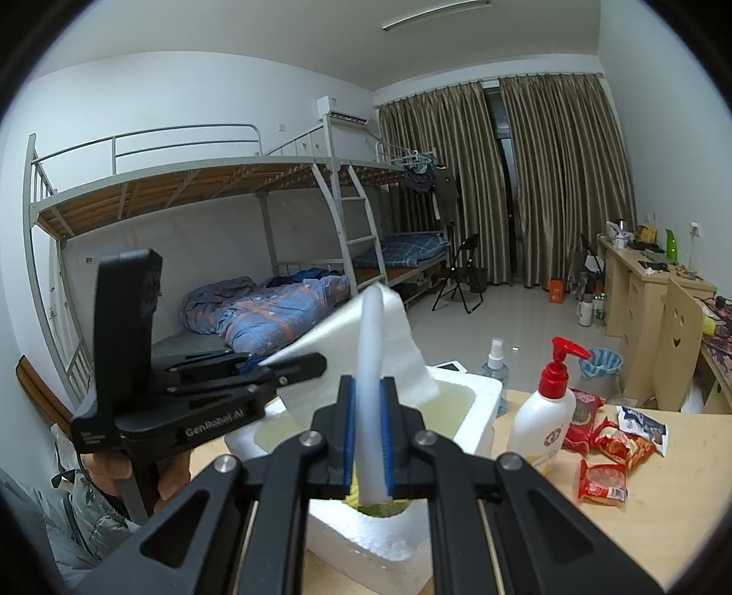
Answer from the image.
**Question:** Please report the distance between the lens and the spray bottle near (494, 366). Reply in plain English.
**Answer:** The spray bottle near (494, 366) lies at roughly 0.4m from the camera.

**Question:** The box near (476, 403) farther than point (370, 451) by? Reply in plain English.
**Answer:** Relative to point (370, 451), the box near (476, 403) is further back by 0.1m.

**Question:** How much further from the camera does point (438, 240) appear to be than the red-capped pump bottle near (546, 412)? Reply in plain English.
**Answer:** Taking the red-capped pump bottle near (546, 412) as the reference, point (438, 240) is farther away by 3.1m.

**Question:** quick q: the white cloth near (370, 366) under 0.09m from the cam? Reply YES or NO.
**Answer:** NO

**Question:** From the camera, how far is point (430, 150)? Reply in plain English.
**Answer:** Point (430, 150) lies at roughly 3.2m from the camera.

